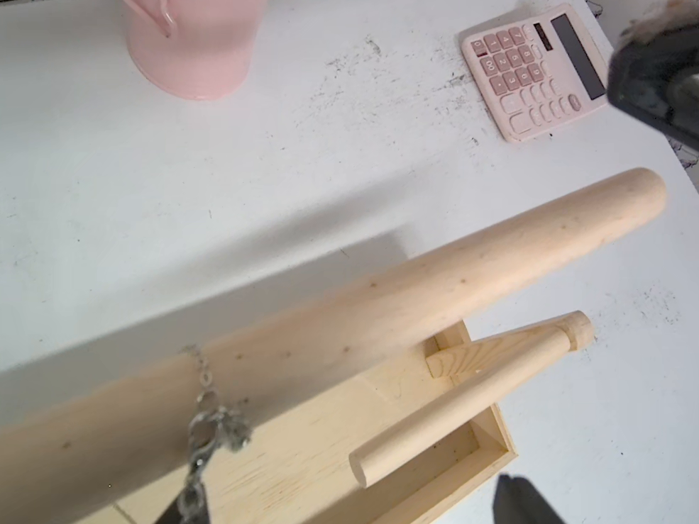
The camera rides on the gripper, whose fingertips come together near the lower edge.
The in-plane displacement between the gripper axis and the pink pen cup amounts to 10 cm to the left and 6 cm up.
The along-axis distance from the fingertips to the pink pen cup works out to 25 cm.
